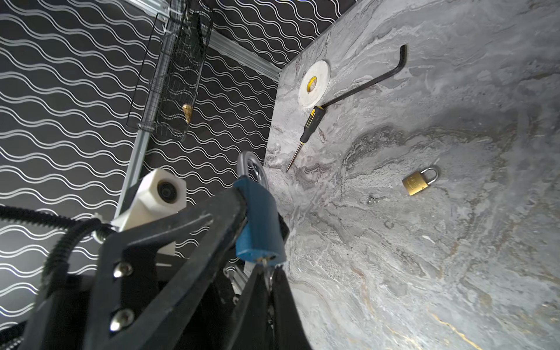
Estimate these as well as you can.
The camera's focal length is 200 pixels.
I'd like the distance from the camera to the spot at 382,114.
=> 0.341 metres.
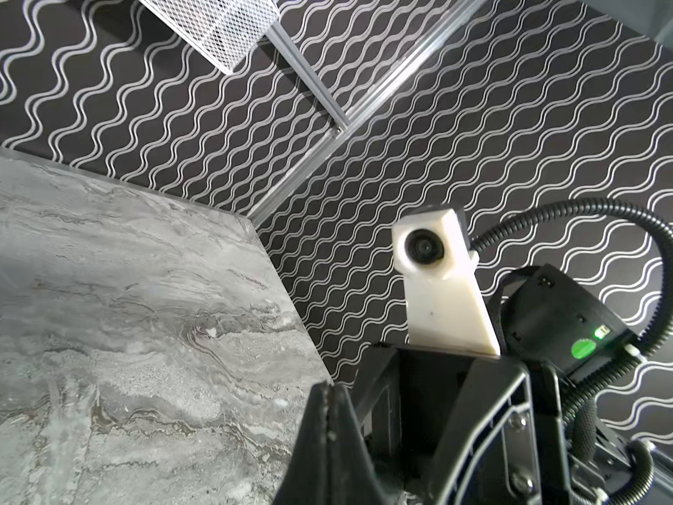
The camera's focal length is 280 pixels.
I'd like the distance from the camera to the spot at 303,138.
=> 0.768 metres.
